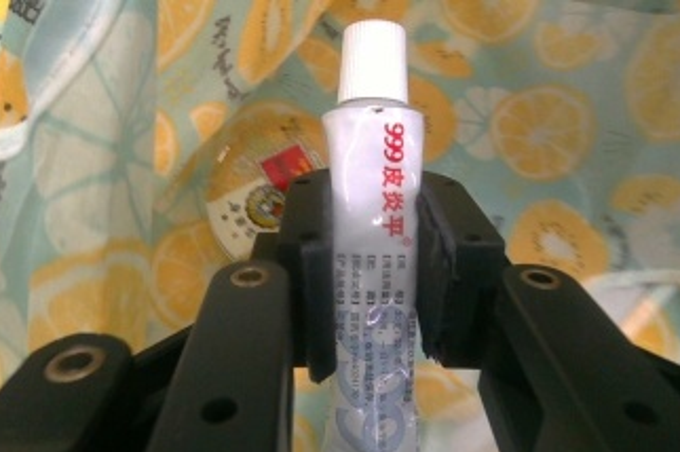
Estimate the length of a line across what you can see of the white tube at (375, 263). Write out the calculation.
Physical size ≈ 1.6 cm
Edge pixels: (331, 263), (416, 264)
Size in pixels = √((416 − 331)² + (264 − 263)²) = 85 px
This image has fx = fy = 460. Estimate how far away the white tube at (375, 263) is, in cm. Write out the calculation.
Distance = focal length × physical size / size in pixels = 460 × 1.6 / 85 = 8.7 cm
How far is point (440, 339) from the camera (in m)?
0.085
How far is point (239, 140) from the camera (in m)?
0.194
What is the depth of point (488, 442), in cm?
19.4
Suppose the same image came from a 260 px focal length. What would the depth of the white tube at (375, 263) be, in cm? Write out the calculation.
Distance = focal length × physical size / size in pixels = 260 × 1.6 / 85 = 4.9 cm
